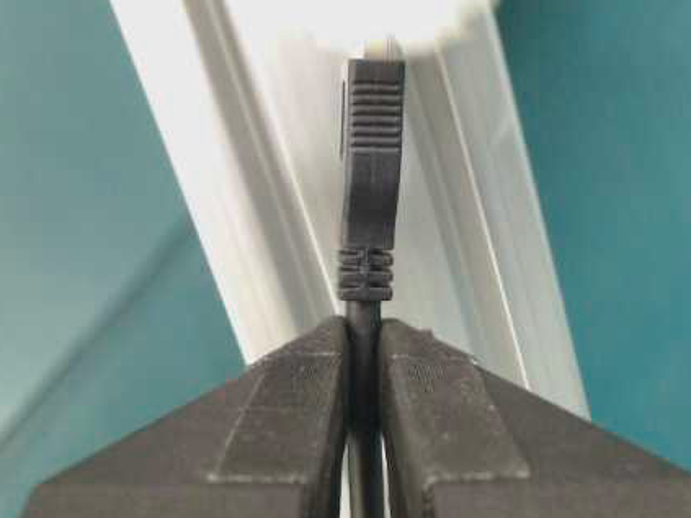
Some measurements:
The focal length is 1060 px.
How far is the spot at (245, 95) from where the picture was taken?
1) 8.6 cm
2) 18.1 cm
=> 2
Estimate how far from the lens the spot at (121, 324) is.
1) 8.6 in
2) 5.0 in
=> 1
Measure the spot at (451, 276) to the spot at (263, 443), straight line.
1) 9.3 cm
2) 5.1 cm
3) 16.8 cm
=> 1
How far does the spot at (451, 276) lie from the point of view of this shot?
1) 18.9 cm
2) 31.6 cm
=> 1
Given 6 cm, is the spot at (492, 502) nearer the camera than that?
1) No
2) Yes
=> 1
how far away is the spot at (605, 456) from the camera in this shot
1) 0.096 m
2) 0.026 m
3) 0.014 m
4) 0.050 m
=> 1
